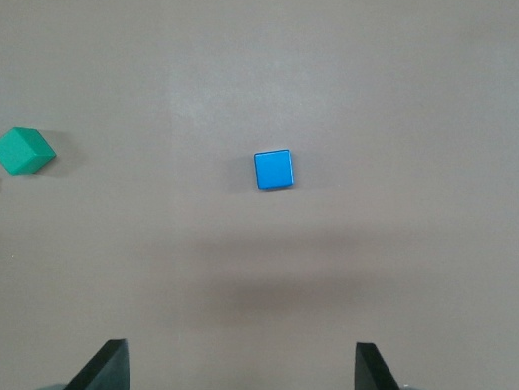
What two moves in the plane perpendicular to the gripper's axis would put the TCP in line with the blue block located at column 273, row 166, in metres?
Right: 0.018 metres; up: 0.077 metres

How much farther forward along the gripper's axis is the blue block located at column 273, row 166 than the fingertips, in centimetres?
38.0 centimetres

